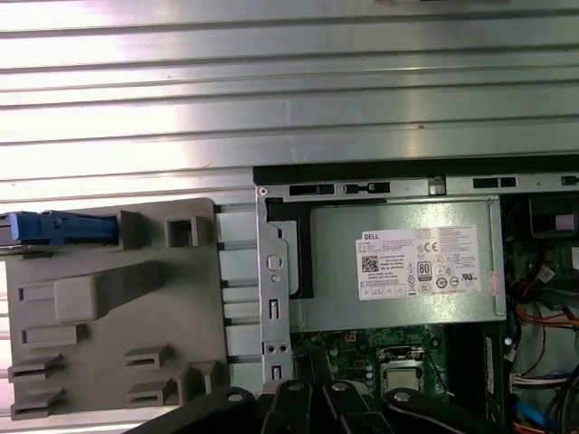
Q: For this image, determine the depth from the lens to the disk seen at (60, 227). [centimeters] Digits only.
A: 25.0
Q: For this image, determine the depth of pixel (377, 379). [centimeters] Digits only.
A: 35.4
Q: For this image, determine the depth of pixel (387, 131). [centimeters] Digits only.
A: 38.6
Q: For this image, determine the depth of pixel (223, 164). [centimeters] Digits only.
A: 38.0
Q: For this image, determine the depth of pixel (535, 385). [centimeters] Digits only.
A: 32.8
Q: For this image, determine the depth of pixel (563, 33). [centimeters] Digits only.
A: 39.4
